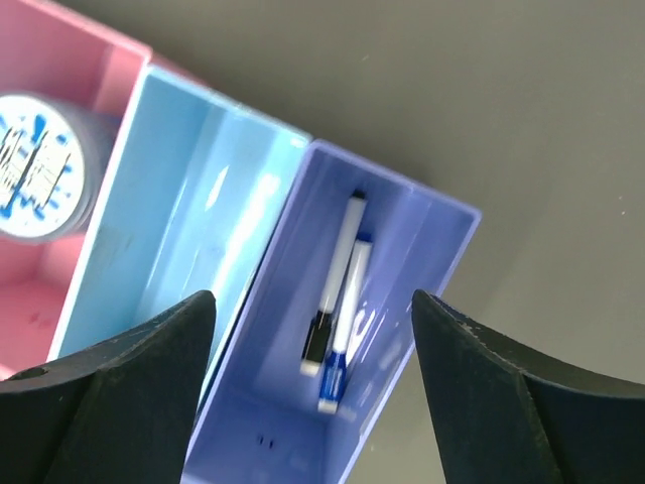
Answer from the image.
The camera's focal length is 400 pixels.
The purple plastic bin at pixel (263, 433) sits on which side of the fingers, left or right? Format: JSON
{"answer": "left"}

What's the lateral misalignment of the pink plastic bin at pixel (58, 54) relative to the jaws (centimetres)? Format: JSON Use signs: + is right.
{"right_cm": -12}

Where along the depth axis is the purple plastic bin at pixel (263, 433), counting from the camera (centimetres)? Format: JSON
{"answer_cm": 23}

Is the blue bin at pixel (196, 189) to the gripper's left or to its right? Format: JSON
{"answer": "left"}

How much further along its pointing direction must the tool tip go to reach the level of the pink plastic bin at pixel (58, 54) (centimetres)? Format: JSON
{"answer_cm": 11}

